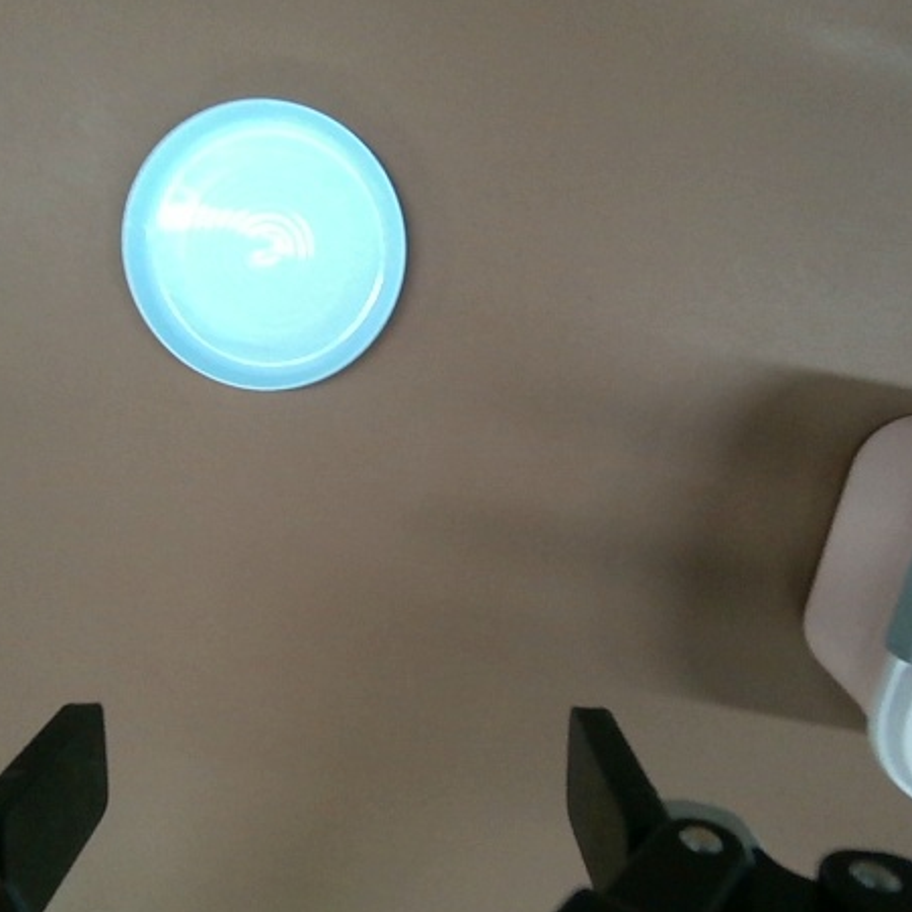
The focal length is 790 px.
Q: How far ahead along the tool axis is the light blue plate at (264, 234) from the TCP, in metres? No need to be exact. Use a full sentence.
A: In the gripper's forward direction, the gap from the tips to the light blue plate measures 0.37 meters.
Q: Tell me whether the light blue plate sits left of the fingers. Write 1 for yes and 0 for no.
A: 1
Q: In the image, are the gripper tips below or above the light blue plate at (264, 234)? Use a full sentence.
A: In the image, the gripper tips are below the light blue plate at (264, 234).
